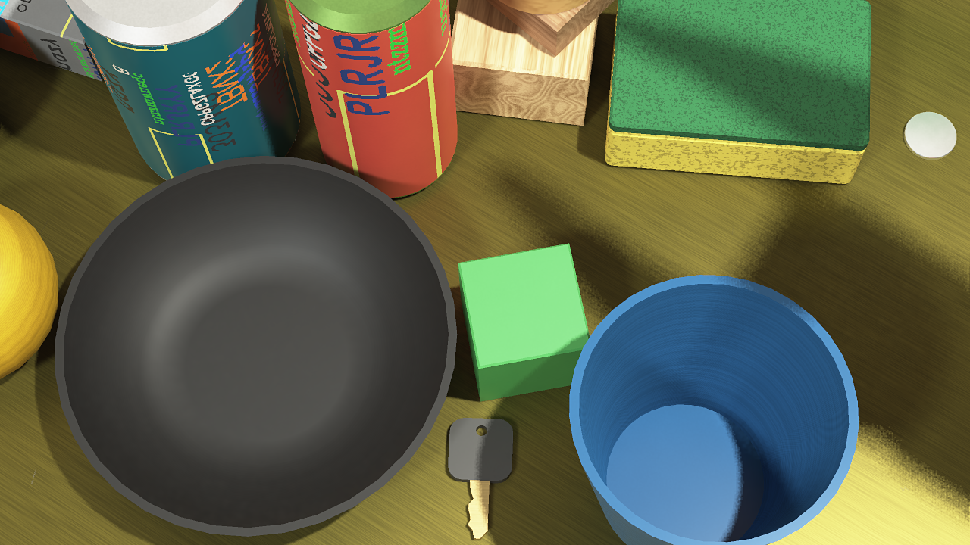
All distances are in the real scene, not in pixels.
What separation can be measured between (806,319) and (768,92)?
0.401 feet

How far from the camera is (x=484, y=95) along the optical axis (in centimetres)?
62.4

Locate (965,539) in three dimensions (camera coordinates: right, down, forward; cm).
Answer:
(17.0, 9.4, 57.6)

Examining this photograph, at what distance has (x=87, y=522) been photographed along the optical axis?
0.58 m

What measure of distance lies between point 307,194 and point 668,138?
0.444ft

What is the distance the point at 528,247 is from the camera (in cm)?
61.9

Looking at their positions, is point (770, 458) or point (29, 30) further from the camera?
point (29, 30)

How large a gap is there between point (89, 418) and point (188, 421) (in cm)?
3.8

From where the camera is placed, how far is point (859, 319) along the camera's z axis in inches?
23.87

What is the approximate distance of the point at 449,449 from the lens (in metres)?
0.59

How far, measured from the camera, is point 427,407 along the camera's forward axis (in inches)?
22.31

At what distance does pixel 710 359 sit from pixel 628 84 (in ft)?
0.37

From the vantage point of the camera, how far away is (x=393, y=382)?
0.59 metres

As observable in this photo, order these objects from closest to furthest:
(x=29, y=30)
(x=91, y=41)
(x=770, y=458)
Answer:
(x=91, y=41) → (x=770, y=458) → (x=29, y=30)

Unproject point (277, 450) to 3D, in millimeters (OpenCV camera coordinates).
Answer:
(-75, 64, 587)

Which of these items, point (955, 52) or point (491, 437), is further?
point (955, 52)

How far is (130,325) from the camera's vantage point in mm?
597

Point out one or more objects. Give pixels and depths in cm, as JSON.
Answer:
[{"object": "coin", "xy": [930, 135], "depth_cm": 63.1}, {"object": "cube", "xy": [523, 320], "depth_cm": 56.6}]
